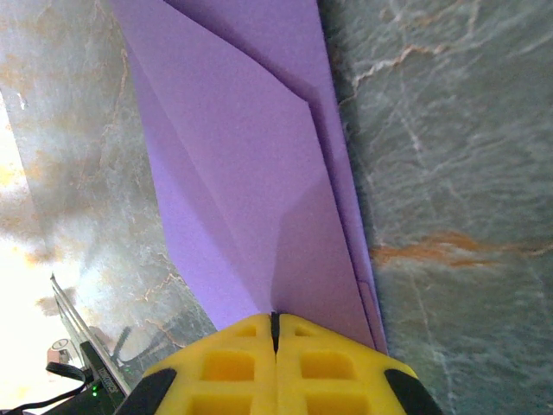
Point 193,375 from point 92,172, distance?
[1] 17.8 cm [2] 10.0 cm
[1]
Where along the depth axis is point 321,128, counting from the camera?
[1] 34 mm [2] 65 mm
[2]
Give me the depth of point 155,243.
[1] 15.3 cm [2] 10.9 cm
[1]
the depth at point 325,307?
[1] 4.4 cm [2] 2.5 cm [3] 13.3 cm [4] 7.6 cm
[4]
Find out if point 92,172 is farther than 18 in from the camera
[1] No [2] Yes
[1]
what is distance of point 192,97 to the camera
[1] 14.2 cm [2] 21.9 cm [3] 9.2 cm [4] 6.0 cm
[3]
